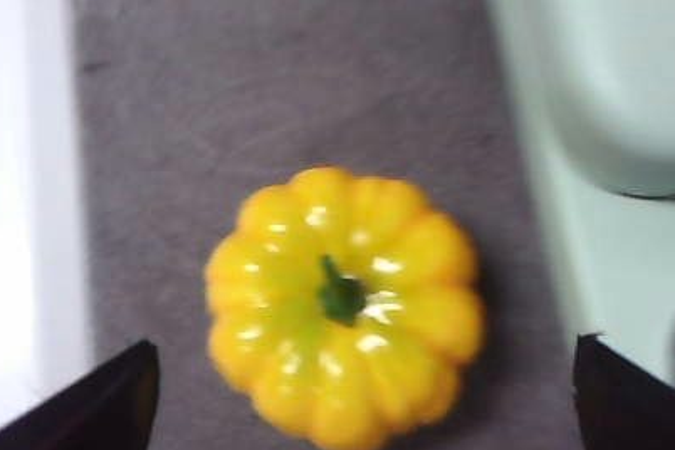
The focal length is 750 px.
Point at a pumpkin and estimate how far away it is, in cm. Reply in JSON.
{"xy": [345, 308], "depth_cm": 20.0}
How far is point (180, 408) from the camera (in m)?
0.243
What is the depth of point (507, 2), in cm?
22.7
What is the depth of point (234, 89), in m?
0.273
